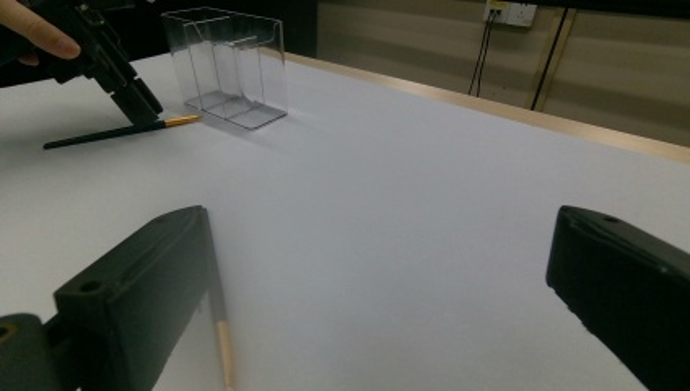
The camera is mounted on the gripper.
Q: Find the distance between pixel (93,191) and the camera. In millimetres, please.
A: Approximately 285 mm.
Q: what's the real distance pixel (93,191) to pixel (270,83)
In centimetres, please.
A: approx 19.1 cm
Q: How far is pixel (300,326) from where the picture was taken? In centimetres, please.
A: 19.1 cm or so.
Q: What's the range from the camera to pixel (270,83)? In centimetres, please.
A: 37.3 cm, roughly.
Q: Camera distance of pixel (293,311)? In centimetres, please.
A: 19.8 cm or so.
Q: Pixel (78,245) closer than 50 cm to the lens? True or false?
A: true
